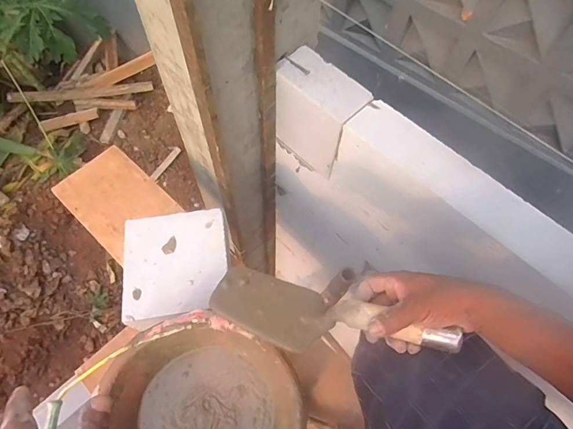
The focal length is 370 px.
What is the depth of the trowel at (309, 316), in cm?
46.0
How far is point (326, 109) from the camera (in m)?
0.777
